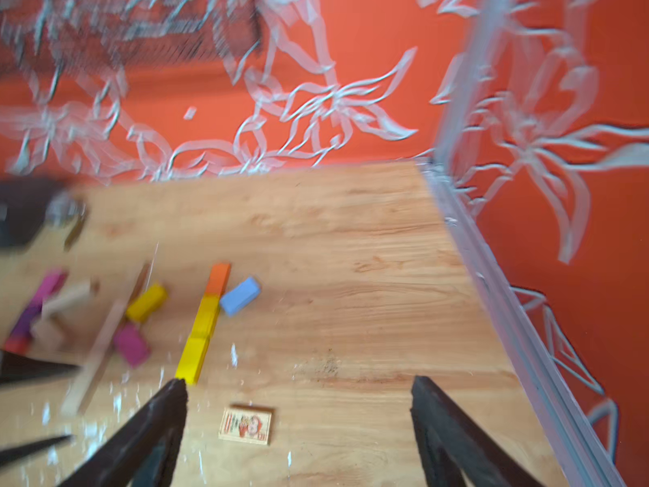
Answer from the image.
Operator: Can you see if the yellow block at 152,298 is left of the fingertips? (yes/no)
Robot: Yes
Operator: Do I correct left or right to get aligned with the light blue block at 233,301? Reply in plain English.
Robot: In the photo, the light blue block at 233,301 is found to the left of the gripper.
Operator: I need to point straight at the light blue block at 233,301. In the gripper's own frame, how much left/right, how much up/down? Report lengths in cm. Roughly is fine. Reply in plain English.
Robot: The sideways and vertical offset from the gripper's axis to the light blue block at 233,301 is 11 cm to the left and 19 cm down.
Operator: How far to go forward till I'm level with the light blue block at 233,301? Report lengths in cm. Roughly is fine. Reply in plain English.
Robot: The approach depth from the fingertips to the light blue block at 233,301 is about 28 cm.
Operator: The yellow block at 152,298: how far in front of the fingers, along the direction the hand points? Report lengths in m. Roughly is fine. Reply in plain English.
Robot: The approach depth from the fingertips to the yellow block at 152,298 is about 0.29 m.
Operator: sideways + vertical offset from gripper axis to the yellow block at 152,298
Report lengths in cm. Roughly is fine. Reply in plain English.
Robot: Aligning the claw with the yellow block at 152,298 in gripper coordinates takes 24 cm to the left and 19 cm down.
